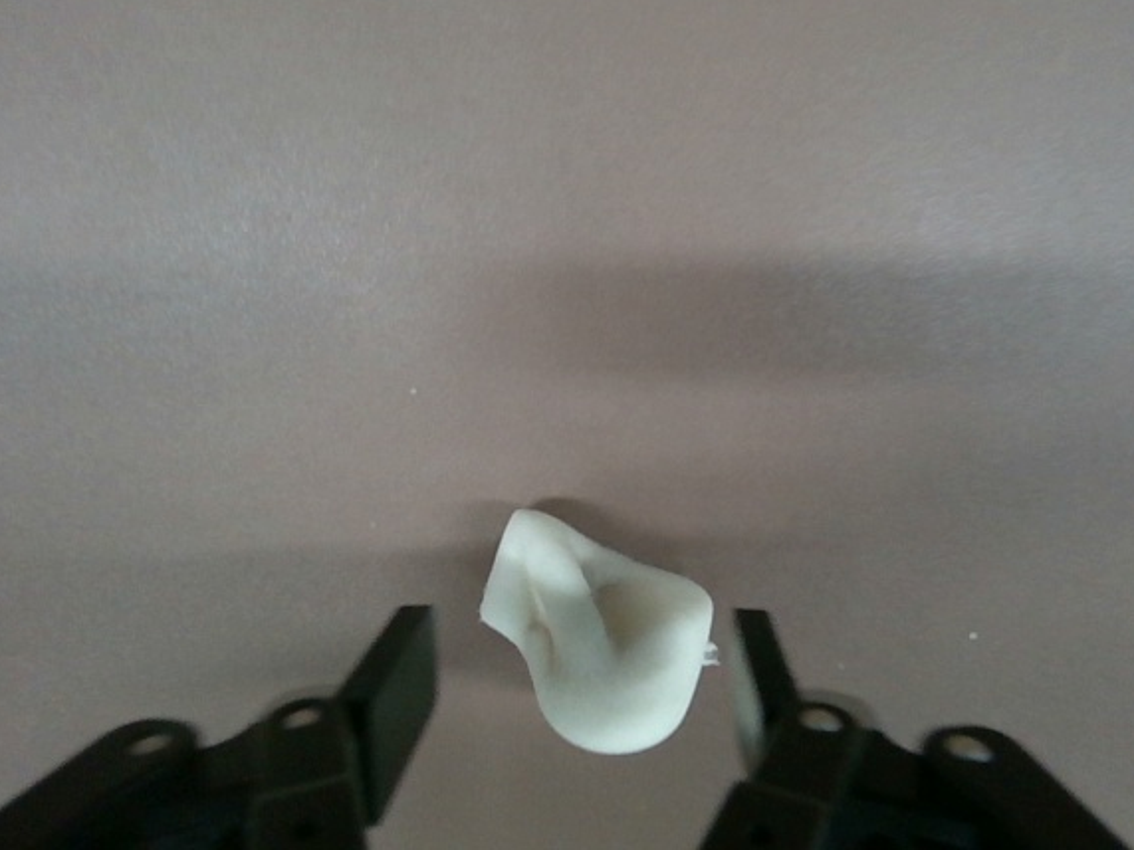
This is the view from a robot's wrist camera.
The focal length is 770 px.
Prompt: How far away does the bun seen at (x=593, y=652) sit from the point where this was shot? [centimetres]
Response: About 18.1 centimetres.

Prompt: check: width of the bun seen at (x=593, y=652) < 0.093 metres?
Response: Yes

